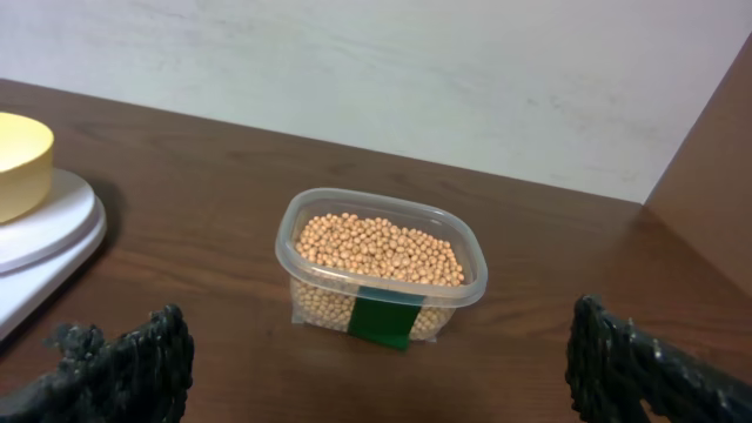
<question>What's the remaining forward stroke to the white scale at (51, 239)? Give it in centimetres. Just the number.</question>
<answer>16.5</answer>
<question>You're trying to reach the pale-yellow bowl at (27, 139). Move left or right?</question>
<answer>left</answer>
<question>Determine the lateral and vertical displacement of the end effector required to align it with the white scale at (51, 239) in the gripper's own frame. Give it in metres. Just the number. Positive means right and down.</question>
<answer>[-0.233, 0.061]</answer>
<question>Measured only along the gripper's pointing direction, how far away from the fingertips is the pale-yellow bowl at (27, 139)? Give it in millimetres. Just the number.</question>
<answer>223</answer>
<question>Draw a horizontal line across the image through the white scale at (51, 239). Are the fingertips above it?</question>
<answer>no</answer>
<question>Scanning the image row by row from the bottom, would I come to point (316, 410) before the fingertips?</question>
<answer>yes</answer>
